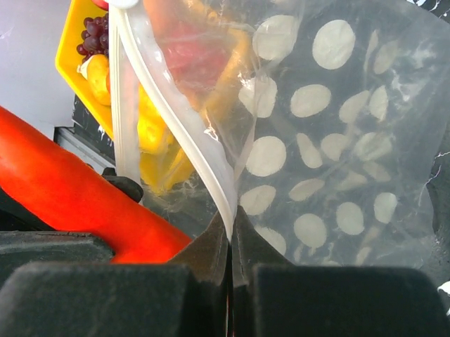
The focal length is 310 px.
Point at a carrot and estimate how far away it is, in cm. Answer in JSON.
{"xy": [40, 173], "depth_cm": 11.5}
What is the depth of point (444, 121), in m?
0.28
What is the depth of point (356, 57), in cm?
31.4
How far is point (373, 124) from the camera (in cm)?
31.6
